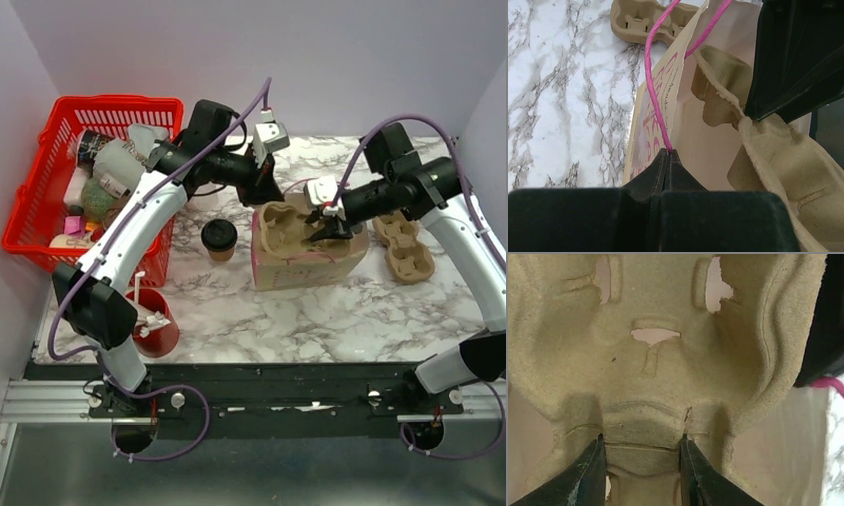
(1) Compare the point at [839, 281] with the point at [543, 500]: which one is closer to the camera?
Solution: the point at [543, 500]
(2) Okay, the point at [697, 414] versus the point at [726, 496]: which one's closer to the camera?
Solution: the point at [726, 496]
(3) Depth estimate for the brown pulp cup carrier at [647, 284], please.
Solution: around 14.5 centimeters
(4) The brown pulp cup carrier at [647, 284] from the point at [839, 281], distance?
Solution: around 7.6 centimeters
